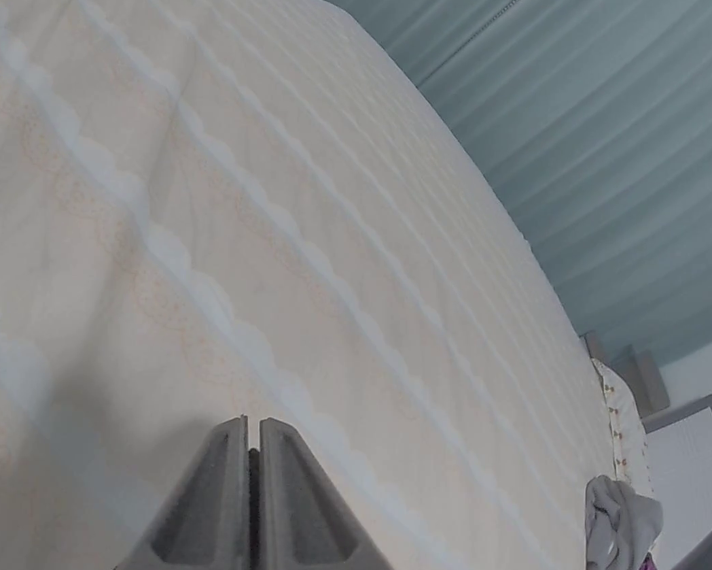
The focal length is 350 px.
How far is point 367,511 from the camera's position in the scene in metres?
0.17

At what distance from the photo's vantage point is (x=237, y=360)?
142mm

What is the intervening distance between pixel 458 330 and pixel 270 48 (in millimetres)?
340

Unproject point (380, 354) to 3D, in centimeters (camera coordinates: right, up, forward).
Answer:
(1.6, -4.3, 22.5)

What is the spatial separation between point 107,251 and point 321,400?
0.12 metres

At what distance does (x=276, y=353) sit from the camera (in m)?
0.16

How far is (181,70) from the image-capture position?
19.1 cm

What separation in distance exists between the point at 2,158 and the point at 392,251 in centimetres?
26.9

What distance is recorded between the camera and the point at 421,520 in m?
0.20

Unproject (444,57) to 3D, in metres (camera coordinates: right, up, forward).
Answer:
(0.361, 0.795, 1.149)

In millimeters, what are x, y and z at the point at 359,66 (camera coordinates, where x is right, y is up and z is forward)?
(24, 388, 577)

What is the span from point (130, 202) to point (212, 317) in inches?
2.44

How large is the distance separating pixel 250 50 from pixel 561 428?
665 mm

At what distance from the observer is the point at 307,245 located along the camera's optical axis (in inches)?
8.36

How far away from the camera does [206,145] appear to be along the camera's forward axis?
0.18 metres

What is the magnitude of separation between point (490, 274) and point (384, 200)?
0.876 ft

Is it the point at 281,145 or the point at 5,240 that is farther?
the point at 281,145

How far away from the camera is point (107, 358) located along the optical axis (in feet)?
0.33

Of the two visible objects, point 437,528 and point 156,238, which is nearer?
point 156,238

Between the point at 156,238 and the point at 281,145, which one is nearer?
the point at 156,238

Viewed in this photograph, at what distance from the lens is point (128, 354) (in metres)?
0.11

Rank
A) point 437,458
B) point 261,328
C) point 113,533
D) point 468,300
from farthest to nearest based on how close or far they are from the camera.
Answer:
point 468,300, point 437,458, point 261,328, point 113,533

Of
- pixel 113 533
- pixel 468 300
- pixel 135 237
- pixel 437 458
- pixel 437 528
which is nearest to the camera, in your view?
pixel 113 533
